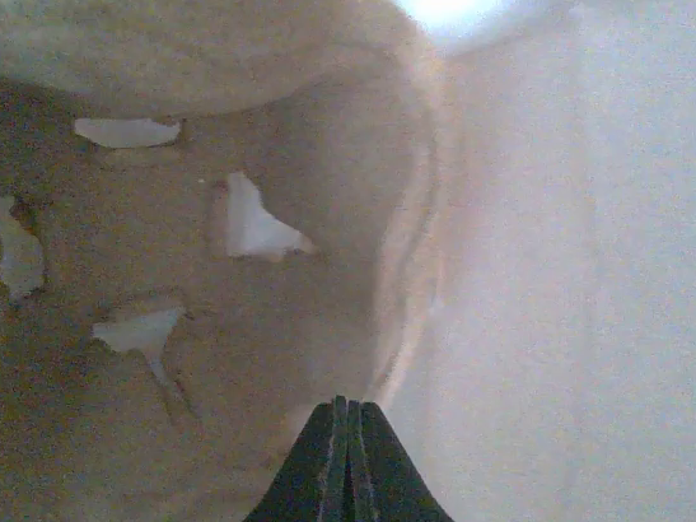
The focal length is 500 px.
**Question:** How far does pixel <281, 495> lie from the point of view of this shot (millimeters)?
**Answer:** 60 mm, roughly.

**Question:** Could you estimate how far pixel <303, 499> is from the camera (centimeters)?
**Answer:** Somewhere near 5.9 cm.

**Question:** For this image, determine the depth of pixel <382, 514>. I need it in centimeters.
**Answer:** Estimated at 5.6 cm.

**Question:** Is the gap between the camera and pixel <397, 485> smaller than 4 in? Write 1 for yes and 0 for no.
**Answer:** 1

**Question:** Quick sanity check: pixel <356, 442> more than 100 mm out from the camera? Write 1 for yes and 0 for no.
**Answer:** 0

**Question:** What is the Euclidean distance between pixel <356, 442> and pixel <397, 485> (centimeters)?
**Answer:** It comes to 1.4 cm.

